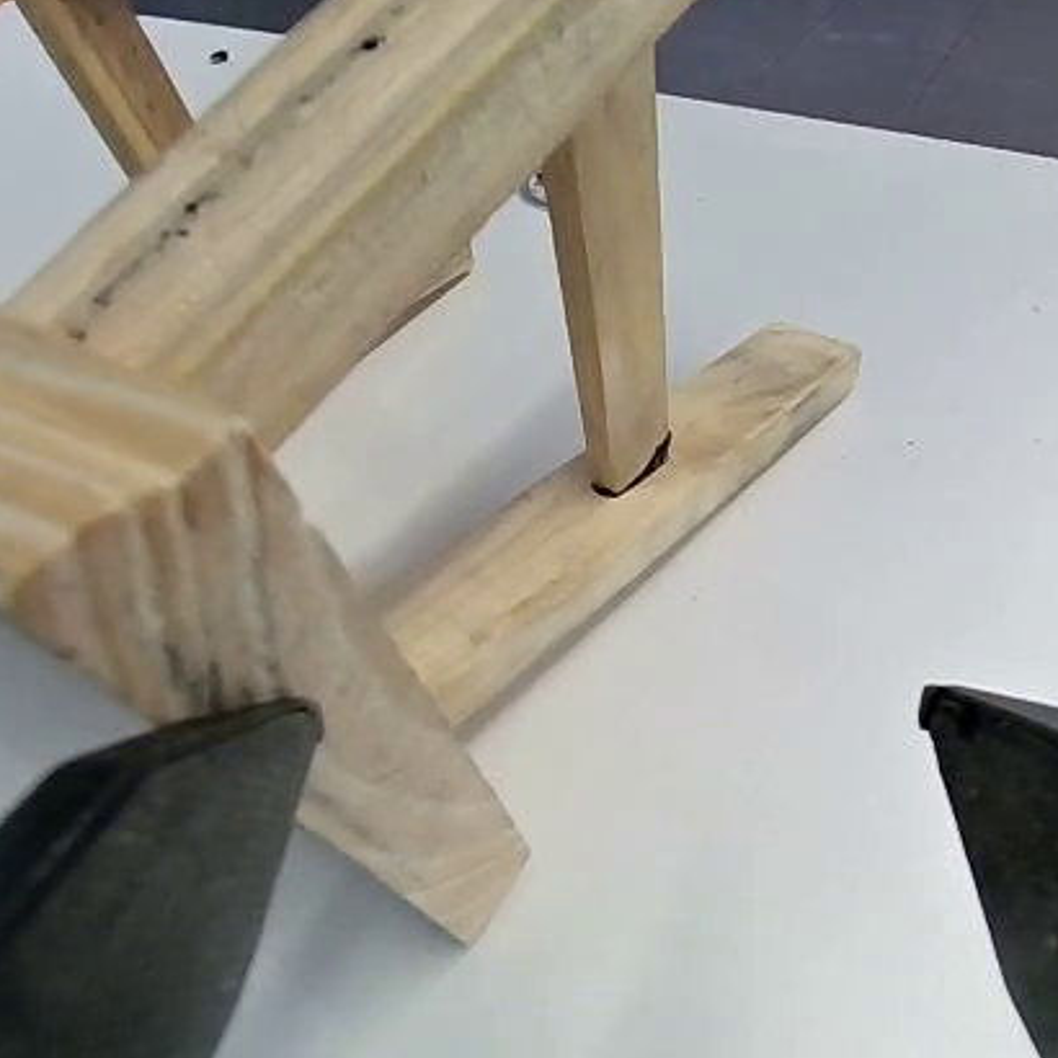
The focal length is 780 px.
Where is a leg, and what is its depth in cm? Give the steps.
Pixel: (73, 1)
Edges: (64, 77), (145, 37)
Size in pixels = √((145 - 64)² + (77 - 37)²) = 90 px
Actual size ≈ 2.9 cm
Depth = focal length × actual size / size in pixels = 780 × 2.9 / 90 = 25.1 cm
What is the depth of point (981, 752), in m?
0.09
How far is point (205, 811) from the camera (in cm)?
7.5
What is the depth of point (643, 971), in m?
0.18
